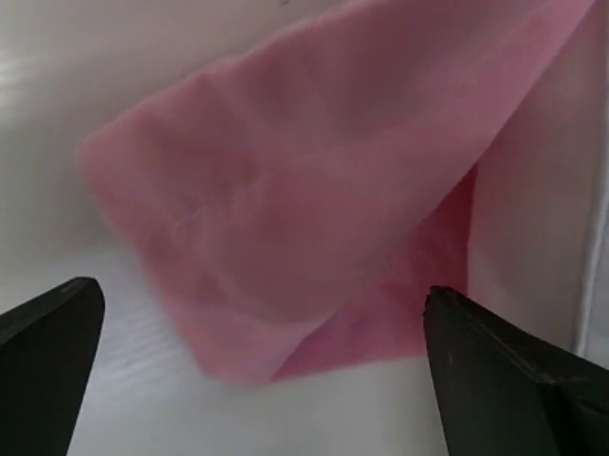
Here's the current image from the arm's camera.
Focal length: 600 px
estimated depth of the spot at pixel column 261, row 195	17.9 cm
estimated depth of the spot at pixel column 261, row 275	18.4 cm
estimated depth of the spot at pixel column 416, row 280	22.0 cm
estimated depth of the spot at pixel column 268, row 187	17.8 cm
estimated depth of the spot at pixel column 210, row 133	17.2 cm
